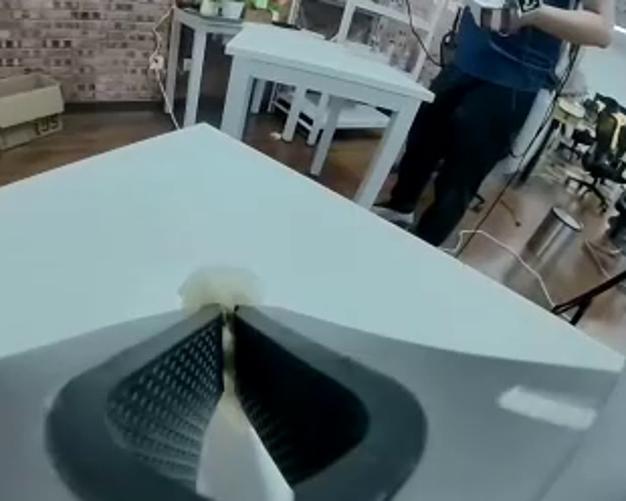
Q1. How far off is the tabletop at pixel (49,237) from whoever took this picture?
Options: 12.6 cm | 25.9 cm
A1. 12.6 cm

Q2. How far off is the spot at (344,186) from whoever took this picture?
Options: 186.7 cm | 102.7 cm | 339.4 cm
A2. 186.7 cm

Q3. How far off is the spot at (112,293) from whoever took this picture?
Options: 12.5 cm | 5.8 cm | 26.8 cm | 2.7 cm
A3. 12.5 cm

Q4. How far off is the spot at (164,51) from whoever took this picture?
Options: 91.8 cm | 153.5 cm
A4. 153.5 cm

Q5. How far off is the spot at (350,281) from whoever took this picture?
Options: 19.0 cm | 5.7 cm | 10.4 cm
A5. 19.0 cm

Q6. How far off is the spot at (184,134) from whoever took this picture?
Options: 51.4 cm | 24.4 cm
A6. 24.4 cm

